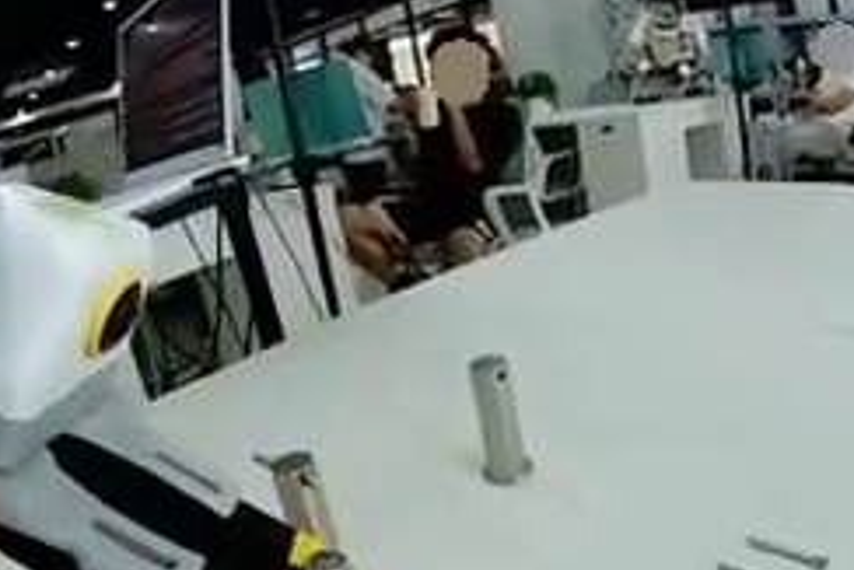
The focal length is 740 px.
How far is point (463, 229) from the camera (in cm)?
243.7
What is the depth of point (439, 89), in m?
2.514
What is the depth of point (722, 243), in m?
0.747
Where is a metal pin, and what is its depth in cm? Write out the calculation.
Location: (495, 386)
Edges: (490, 355), (509, 483)
Size in pixels = sqrt((509 - 490)^2 + (483 - 355)^2) = 129 px
Physical size ≈ 6.8 cm
Distance = focal length * physical size / size in pixels = 740 * 6.8 / 129 = 39.0 cm
